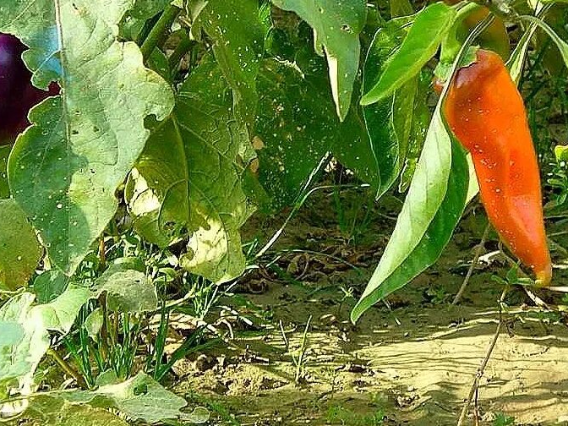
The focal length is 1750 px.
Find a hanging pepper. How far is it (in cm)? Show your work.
Position in the image: (500, 155)
Edge pixels: (477, 51), (541, 283)
Span in pixels = √((541 - 477)² + (283 - 51)²) = 241 px
True span ≈ 13.1 cm
Distance = focal length · true span / span in pixels = 1750 · 13.1 / 241 = 95.1 cm
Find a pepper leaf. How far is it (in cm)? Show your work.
Position in the image: (423, 215)
Edge pixels: (353, 322), (457, 143)
Span in pixels = √((457 - 353)² + (322 - 143)²) = 207 px
True span ≈ 10.7 cm
Distance = focal length · true span / span in pixels = 1750 · 10.7 / 207 = 90.5 cm
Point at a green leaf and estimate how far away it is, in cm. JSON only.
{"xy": [88, 97], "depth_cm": 92.1}
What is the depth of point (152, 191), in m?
1.195
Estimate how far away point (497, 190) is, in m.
0.959
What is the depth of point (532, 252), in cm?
96.1
